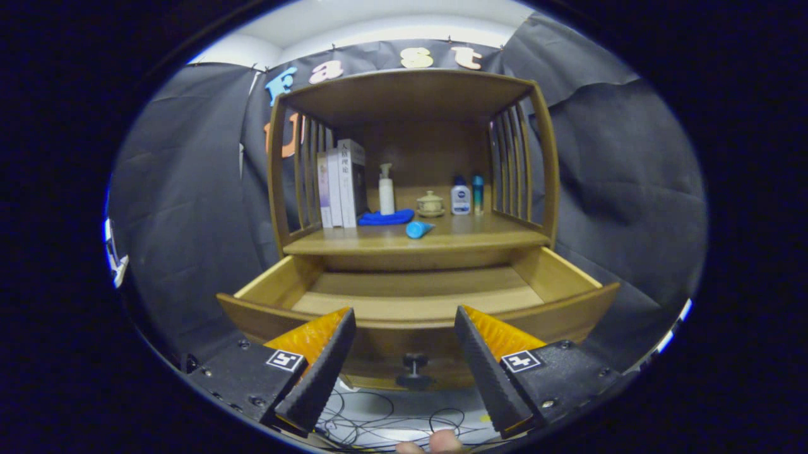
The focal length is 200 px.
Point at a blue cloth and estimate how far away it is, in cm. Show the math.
Pixel: (386, 218)
Endpoints: (357, 220), (413, 215)
Size in the image = √((413 − 357)² + (220 − 215)²) = 56 px
True size ≈ 15.8 cm
Distance = focal length × true size / size in the image = 200 × 15.8 / 56 = 56.4 cm
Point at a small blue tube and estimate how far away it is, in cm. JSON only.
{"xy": [418, 229], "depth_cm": 39.2}
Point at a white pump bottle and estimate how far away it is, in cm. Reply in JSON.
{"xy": [386, 189], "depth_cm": 59.7}
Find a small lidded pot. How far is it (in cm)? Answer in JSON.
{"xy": [430, 203], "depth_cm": 58.4}
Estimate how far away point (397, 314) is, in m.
0.324
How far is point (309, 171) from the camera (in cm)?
47.9
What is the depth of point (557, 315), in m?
0.144
